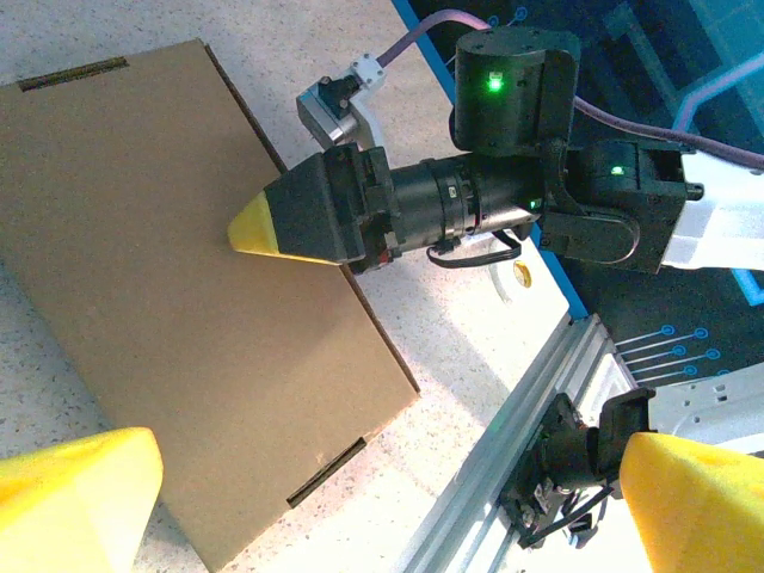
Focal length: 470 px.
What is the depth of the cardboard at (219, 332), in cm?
26.9
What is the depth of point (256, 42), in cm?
47.4
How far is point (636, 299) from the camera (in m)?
0.714
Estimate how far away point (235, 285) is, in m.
0.275
